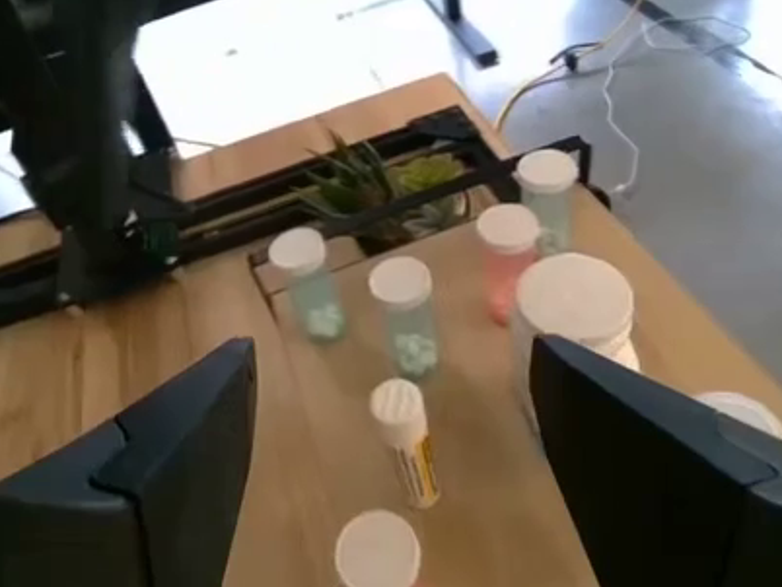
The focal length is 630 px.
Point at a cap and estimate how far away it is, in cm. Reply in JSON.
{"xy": [376, 545], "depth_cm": 19.5}
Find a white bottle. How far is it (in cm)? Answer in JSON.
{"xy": [397, 407], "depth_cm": 21.6}
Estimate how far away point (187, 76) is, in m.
2.732
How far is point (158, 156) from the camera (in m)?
0.721
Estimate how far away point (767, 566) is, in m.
0.056
